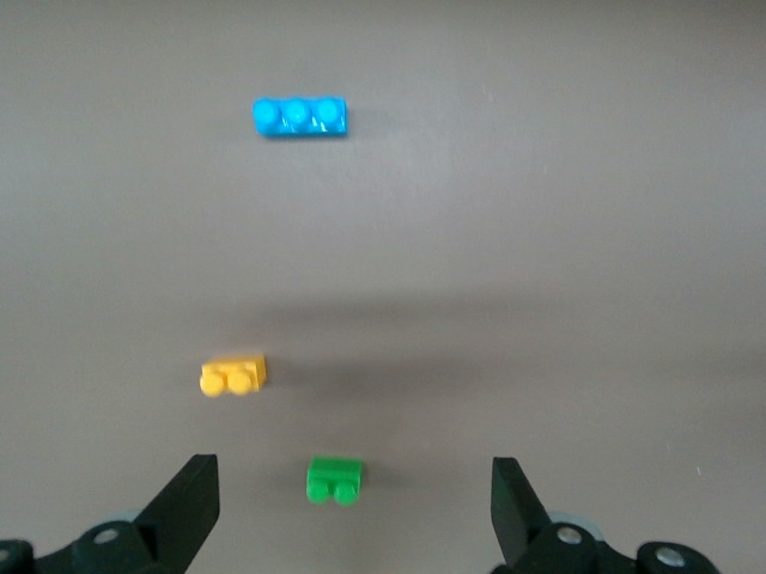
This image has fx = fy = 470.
Laterally, the green two-stud brick lies away from the gripper tips by 5.2 cm left.
In the gripper's camera frame, the direction toward the green two-stud brick is down.
The axial distance from the jaws to the green two-stud brick is 37.6 cm.
